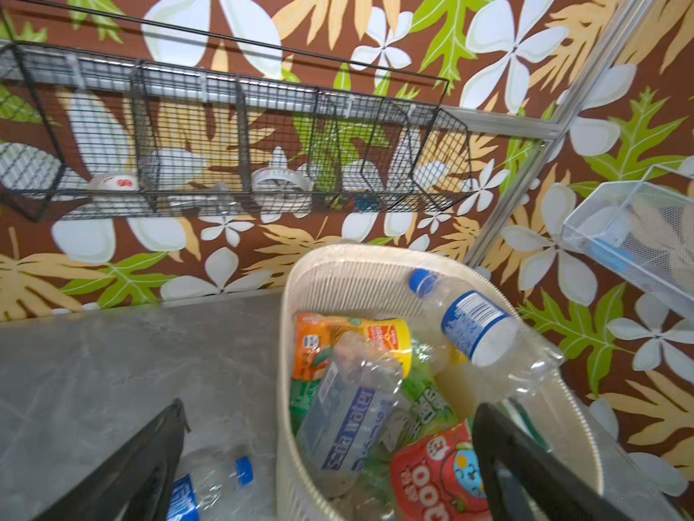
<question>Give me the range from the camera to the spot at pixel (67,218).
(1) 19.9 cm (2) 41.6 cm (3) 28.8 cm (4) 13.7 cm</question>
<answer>2</answer>
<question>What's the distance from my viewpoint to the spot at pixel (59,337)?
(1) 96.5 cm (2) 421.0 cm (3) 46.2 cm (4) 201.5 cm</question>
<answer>3</answer>
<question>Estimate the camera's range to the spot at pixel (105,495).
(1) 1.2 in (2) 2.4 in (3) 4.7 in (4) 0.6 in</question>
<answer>2</answer>
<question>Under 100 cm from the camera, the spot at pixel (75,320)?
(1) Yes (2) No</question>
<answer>1</answer>
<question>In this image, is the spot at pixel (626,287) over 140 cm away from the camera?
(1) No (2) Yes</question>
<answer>1</answer>
